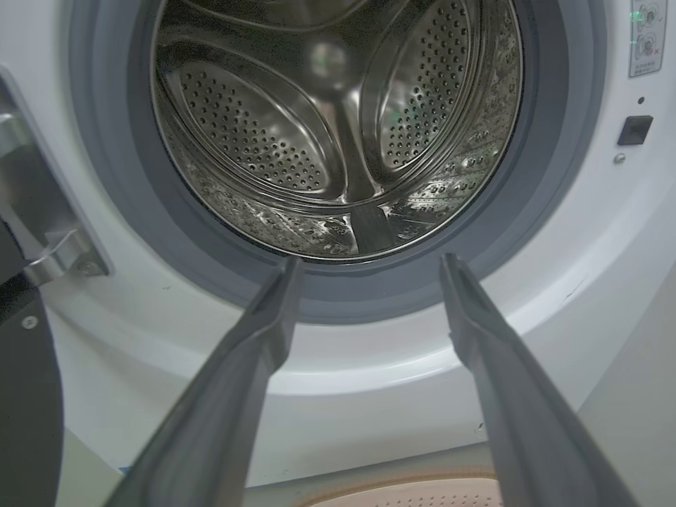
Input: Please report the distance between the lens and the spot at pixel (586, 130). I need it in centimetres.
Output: 23 cm
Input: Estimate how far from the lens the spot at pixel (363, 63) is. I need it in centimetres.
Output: 55 cm
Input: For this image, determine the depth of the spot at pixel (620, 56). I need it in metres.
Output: 0.20 m
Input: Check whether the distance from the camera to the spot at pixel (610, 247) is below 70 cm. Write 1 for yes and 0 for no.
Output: 1
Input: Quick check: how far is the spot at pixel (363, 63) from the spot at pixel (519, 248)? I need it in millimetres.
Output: 413 mm
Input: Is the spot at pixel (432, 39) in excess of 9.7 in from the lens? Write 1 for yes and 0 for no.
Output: 1
